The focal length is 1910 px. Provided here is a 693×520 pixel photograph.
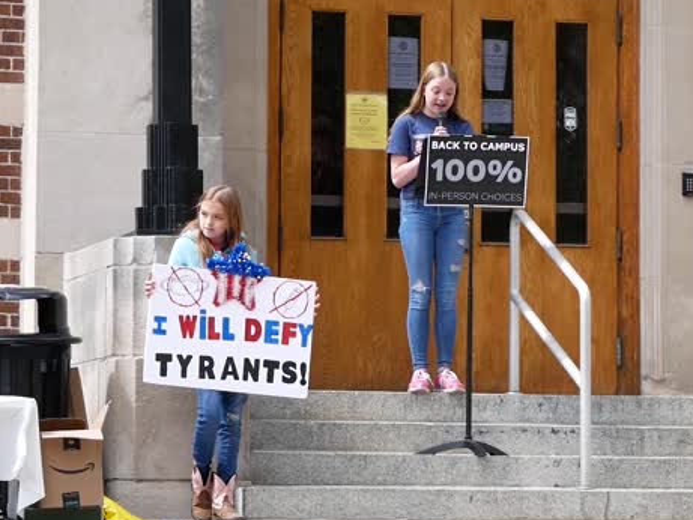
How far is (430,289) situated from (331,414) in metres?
0.94

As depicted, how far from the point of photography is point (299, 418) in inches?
440

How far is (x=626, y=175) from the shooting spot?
13295 mm

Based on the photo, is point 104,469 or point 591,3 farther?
point 591,3

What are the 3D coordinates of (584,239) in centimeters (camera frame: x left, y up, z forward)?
(-165, 14, 1327)

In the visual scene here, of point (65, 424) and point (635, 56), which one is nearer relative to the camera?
point (65, 424)

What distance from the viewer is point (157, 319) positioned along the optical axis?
9952 mm

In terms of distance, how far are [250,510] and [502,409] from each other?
189cm

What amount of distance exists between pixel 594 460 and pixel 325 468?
5.00 ft

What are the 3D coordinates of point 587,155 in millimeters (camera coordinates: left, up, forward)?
(-1679, 730, 13322)

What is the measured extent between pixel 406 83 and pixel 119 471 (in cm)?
411

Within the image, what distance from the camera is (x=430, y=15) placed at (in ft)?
43.3

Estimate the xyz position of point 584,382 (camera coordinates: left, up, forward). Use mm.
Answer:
(-1311, -676, 10532)

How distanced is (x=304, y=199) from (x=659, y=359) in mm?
2657

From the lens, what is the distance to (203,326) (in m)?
10.0

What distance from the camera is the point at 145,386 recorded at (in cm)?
1024

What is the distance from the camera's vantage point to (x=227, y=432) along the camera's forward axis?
32.5 ft

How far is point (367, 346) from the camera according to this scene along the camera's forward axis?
1290 cm

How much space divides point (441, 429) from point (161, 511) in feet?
5.74

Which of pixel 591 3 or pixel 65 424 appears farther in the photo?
pixel 591 3

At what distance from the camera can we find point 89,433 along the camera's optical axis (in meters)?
9.53
